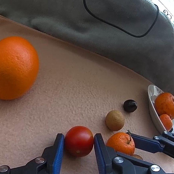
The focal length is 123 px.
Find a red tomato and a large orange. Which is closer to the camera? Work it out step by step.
Red tomato: at (79, 141), depth ≈ 11.1 cm
Large orange: at (10, 68), depth ≈ 9.0 cm
Compare the depths: 9.0 < 11.1
Closer: large orange
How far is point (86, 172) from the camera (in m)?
0.117
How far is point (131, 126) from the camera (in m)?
0.192
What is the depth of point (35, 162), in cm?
7.5
